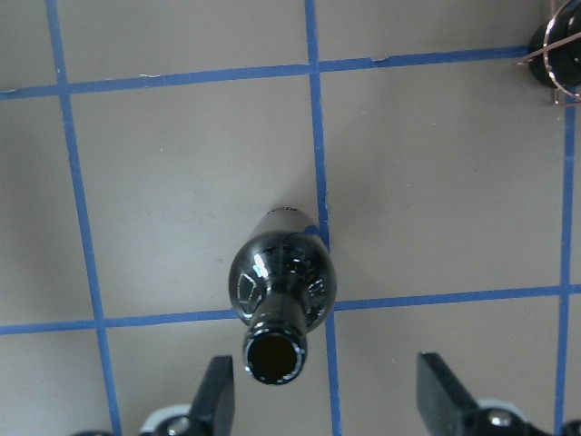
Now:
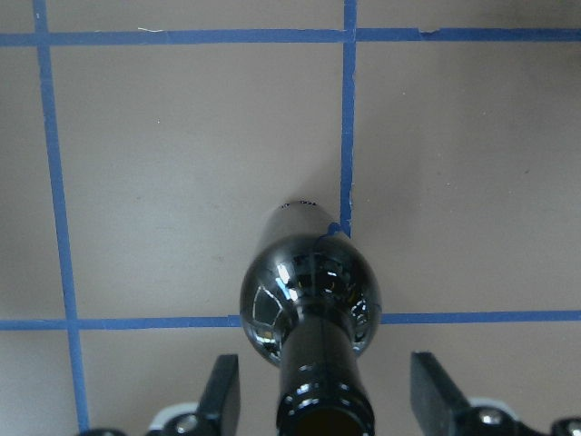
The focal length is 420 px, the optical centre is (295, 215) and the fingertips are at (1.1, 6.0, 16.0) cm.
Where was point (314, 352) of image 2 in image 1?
[272, 309]
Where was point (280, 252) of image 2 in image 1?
[257, 245]
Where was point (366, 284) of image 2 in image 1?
[323, 268]
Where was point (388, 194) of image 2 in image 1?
[358, 197]
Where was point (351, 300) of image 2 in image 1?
[310, 279]
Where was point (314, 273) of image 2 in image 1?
[282, 260]
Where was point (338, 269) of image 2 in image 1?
[301, 257]
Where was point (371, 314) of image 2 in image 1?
[327, 291]
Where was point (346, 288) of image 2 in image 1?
[306, 270]
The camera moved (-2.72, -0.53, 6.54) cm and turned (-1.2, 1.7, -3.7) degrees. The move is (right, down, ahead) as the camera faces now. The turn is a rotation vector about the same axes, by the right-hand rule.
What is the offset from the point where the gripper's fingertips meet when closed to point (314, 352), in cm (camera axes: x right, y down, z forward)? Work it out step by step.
Same point in image 1: (272, 309)
Lens distortion: small
Corrected for the turn = (272, 309) rotated by (1.2, -1.7, 3.7) degrees = (254, 298)
Shift in x = 254 - 314 = -60 px
Pixels from centre = 254 - 295 = -41 px
Depth = (focal length * move right - pixels from centre * move ahead) / shift = (420 * (-2.72) - (-41) * 6.54) / (-60) = (-1142.4 - (-268.14)) / (-60) = -874.26 / (-60) = 14.6 cm
Right of the camera = (x - centre x) * depth / focal length = (314 - 295) * 14.6 / 420 = 0.7 cm
Down from the camera = (y - centre y) * depth / focal length = (352 - 215) * 14.6 / 420 = 4.8 cm
Offset = (right, down, depth) - fingertips = (0.7, 4.8, 14.6) - (1.1, 6.0, 16.0) = (-0.4, -1.2, -1.4) cm
Is that point where the fingertips would close? maybe
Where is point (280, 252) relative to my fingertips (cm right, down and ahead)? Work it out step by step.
Same point in image 1: (257, 245)
Lens distortion: small
Corrected for the turn = (257, 245) rotated by (1.2, -1.7, 3.7) degrees = (243, 233)
Shift in x = 243 - 280 = -37 px
Pixels from centre = 243 - 295 = -52 px
Depth = (focal length * move right - pixels from centre * move ahead) / shift = (420 * (-2.72) - (-52) * 6.54) / (-37) = (-1142.4 - (-340.08)) / (-37) = -802.32 / (-37) = 21.7 cm
Right of the camera = (x - centre x) * depth / focal length = (280 - 295) * 21.7 / 420 = -0.8 cm
Down from the camera = (y - centre y) * depth / focal length = (252 - 215) * 21.7 / 420 = 1.9 cm
Offset = (right, down, depth) - fingertips = (-0.8, 1.9, 21.7) - (1.1, 6.0, 16.0) = (-1.9, -4.1, 5.7) cm
Is that point where the fingertips would close? no
